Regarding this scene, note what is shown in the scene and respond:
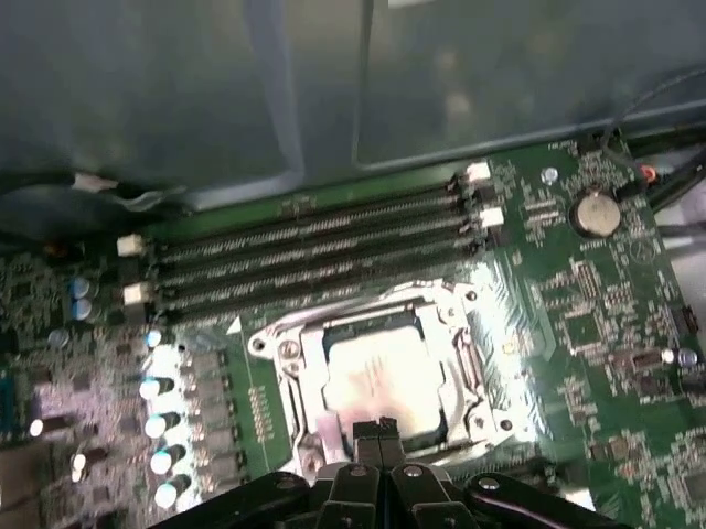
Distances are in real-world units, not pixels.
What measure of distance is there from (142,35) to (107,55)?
11 mm

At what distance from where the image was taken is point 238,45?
0.105 meters

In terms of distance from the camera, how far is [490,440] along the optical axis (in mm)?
181

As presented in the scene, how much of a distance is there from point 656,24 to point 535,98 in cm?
4.1

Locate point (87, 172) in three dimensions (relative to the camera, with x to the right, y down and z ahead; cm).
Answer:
(-9.0, -3.3, 14.8)

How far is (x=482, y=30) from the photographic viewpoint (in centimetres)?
11.8

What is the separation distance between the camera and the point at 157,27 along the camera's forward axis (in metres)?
0.094

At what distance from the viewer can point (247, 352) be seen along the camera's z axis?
185 mm

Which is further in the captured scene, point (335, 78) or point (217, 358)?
point (217, 358)

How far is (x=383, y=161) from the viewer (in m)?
0.192

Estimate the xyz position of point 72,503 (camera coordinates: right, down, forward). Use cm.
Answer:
(-11.1, 9.3, 17.2)

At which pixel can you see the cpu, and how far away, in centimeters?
[381, 380], 17.7 centimeters

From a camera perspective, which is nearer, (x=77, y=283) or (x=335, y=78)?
(x=335, y=78)

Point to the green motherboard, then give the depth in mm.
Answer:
[574, 321], 193 mm

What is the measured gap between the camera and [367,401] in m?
0.176

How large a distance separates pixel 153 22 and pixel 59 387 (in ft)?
0.510

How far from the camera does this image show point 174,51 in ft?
0.335

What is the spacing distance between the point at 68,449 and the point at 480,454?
0.168 m

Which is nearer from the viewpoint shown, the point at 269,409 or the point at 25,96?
the point at 25,96
